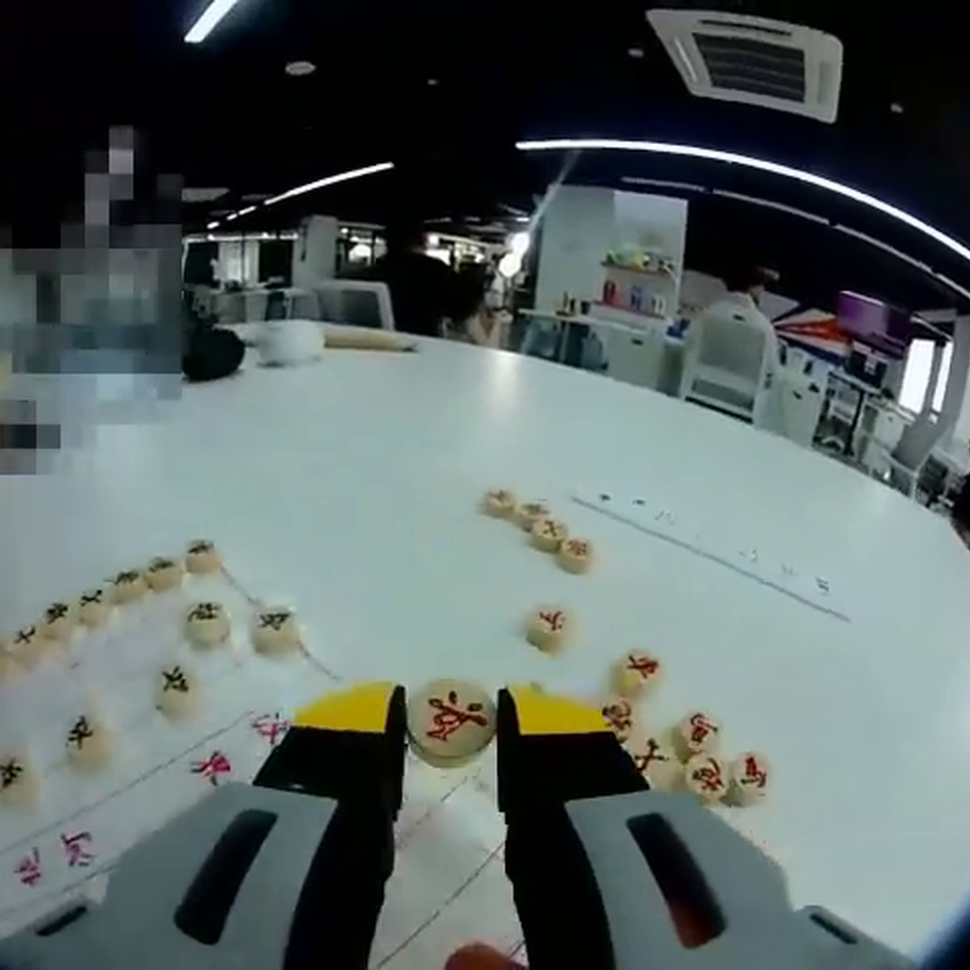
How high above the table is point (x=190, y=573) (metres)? Around 0.000 metres
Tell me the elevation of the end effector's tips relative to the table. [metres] Around 0.071 metres
